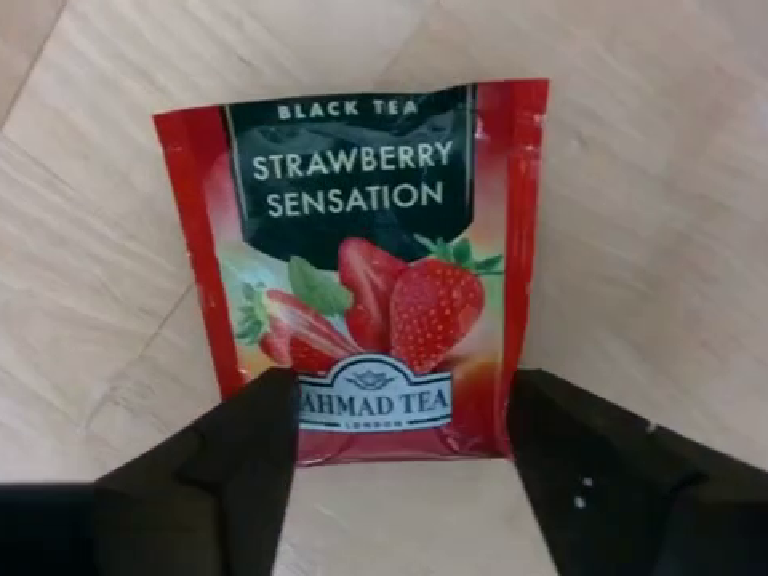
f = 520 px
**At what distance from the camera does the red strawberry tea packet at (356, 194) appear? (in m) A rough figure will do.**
About 0.08 m from the camera.

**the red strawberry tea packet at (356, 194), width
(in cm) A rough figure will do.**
Roughly 6 cm.

